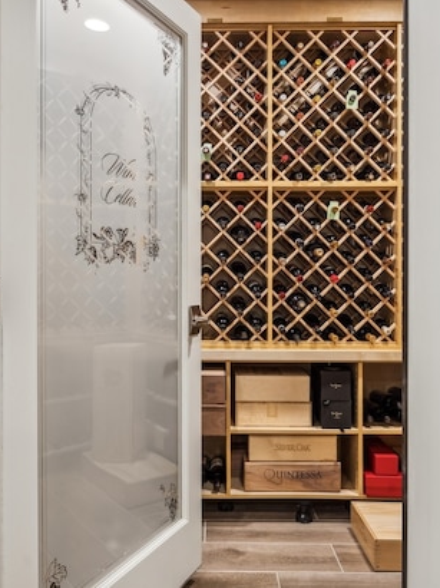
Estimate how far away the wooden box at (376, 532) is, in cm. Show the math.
Opposite edges: (376, 501), (376, 571)
True span ~ 27.2 cm
Span in the image = 571 - 501 = 70 px
Focal length ~ 590 px
Distance = focal length * true span / span in the image = 590 * 27.2 / 70 = 229.3 cm
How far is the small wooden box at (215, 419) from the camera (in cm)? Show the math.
Opposite edges: (214, 406), (214, 436)
True span ~ 13.7 cm
Span in the image = 436 - 406 = 30 px
Distance = focal length * true span / span in the image = 590 * 13.7 / 30 = 269.4 cm
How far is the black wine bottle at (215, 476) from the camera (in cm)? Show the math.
Opposite edges: (215, 455), (215, 493)
True span ~ 17.4 cm
Span in the image = 493 - 455 = 38 px
Distance = focal length * true span / span in the image = 590 * 17.4 / 38 = 270.2 cm
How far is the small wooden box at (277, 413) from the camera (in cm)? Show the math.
Opposite edges: (234, 415), (311, 415)
True span ~ 35.9 cm
Span in the image = 311 - 234 = 77 px
Distance = focal length * true span / span in the image = 590 * 35.9 / 77 = 275.1 cm
